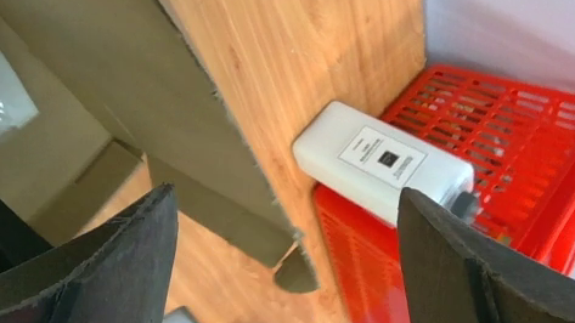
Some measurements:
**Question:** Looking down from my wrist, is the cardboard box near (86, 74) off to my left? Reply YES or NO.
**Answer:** YES

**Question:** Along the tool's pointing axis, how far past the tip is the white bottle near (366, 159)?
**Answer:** 211 millimetres

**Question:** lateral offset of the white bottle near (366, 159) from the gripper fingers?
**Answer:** Right 70 millimetres

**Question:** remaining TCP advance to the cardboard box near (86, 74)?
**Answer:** 115 millimetres

